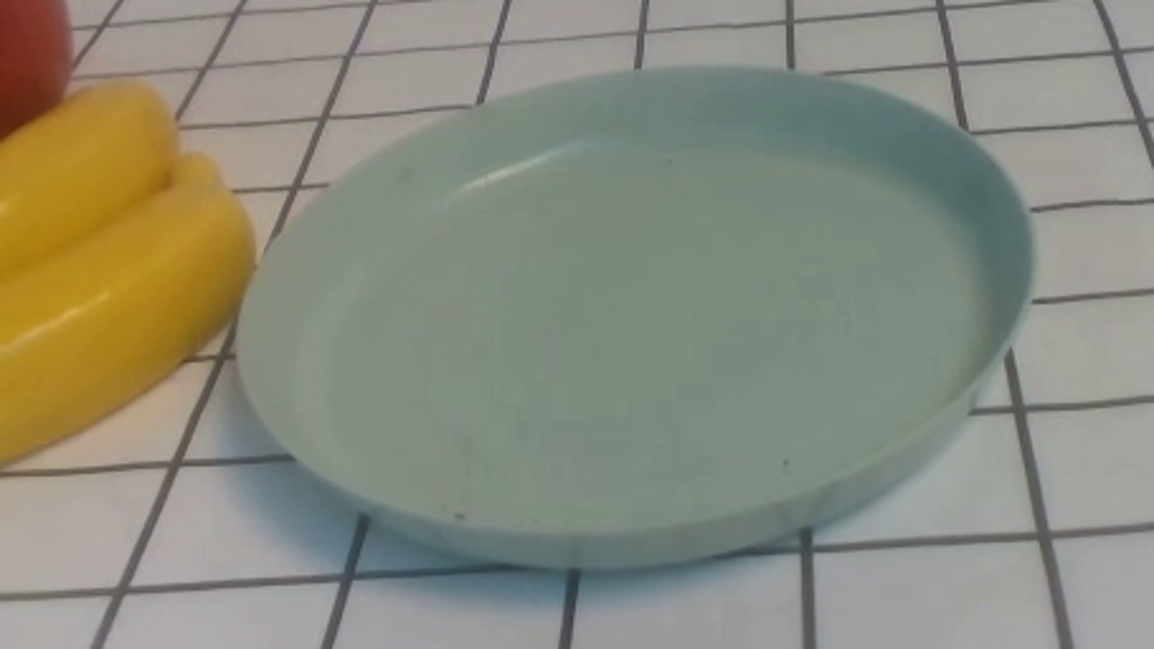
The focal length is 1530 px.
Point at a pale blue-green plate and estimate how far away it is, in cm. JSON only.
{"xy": [630, 308], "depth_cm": 38.8}
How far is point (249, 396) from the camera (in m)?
0.351
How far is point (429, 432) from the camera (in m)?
0.358
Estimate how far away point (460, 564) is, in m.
0.327
